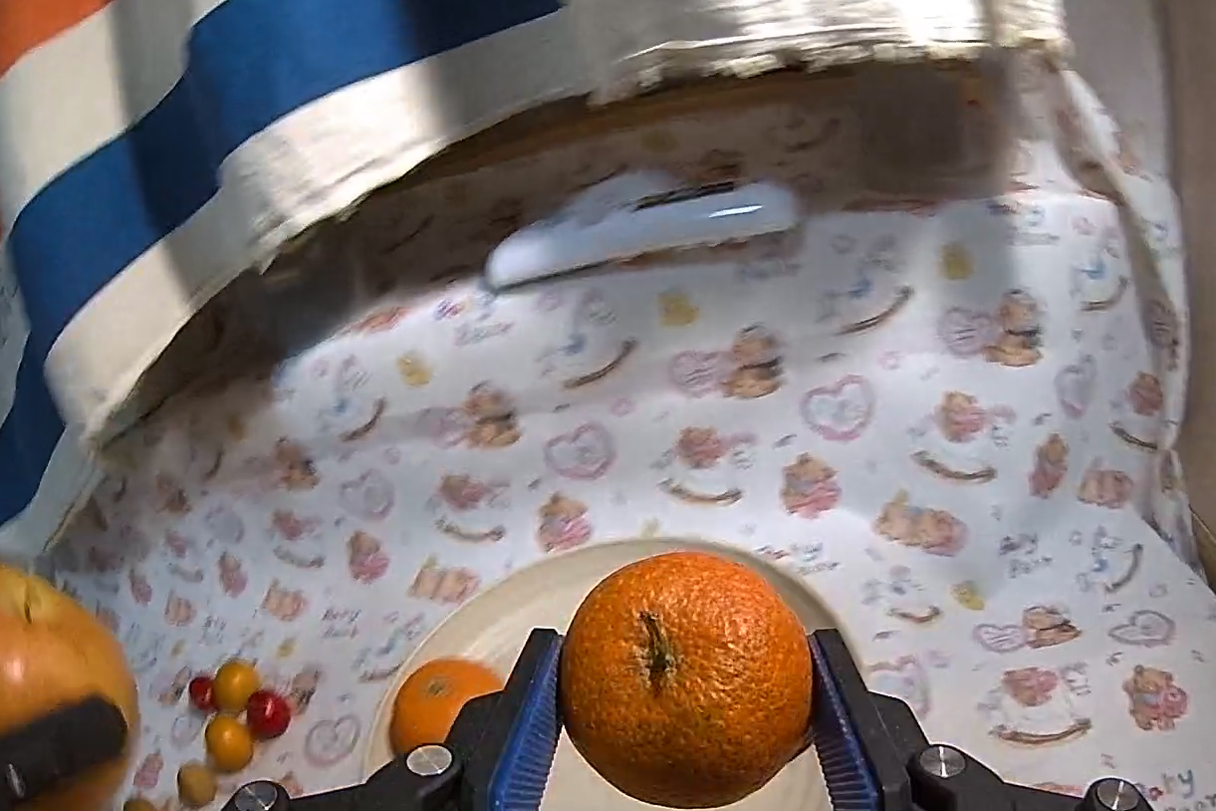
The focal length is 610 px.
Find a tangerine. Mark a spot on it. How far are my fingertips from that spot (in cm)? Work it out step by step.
Where the fingertips would meet: pixel (690, 653), depth: about 12.9 cm
Tangerine: pixel (687, 665), depth: about 9.6 cm
Ahead = object depth - fingertip depth = 9.6 - 12.9 = -3.3 cm
Right of the fingertips: about -0.1 cm
Down from the fingertips: about -0.7 cm
Total distance = sqrt(ahead^2 + right^2 + down^2) = sqrt((-3.3)^2 + (-0.1)^2 + (-0.7)^2) = 3.4 cm
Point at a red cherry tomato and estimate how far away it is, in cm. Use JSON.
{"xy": [267, 714], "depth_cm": 24.1}
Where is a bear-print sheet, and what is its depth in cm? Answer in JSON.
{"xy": [925, 404], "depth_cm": 27.5}
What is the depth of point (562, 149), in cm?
33.7
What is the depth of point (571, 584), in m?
0.278
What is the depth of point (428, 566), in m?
0.331
